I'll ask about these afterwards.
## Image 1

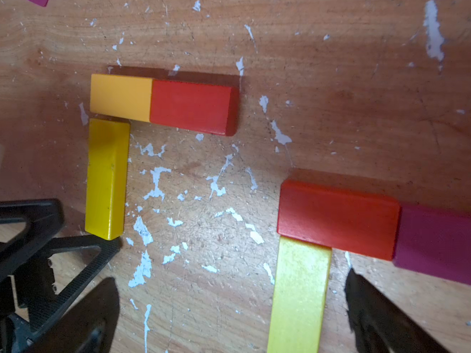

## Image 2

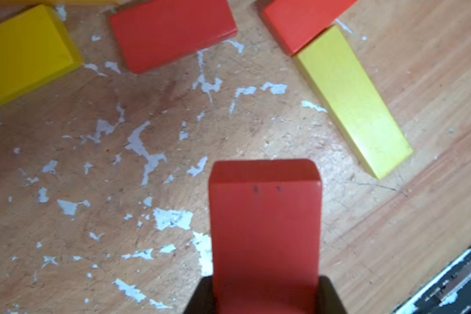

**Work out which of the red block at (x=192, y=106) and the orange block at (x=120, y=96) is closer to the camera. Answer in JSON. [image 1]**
{"result": "red block"}

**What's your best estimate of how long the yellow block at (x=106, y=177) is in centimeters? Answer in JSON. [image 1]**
{"result_cm": 9.1}

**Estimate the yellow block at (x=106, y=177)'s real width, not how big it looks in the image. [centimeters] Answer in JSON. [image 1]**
{"result_cm": 3.3}

